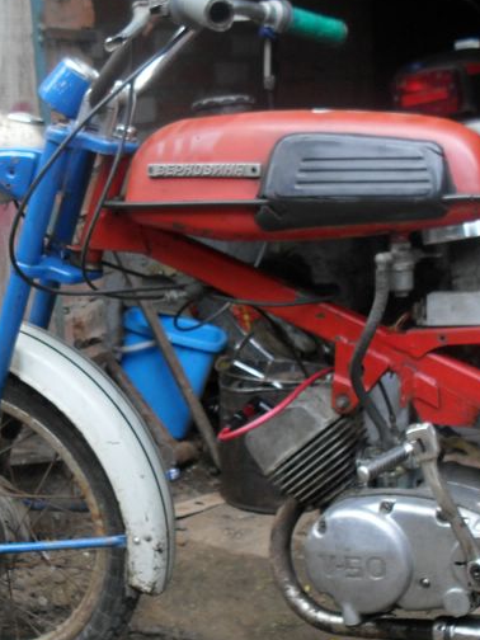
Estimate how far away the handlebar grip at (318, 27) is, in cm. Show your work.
Endpoints: (290, 19), (347, 36)
Physical size ≈ 8.9 cm
Size in the image = √((347 - 290)² + (36 - 19)²) = 59 px
Focal length ≈ 1110 px
Distance = focal length · physical size / size in the image = 1110 · 8.9 / 59 = 167.4 cm
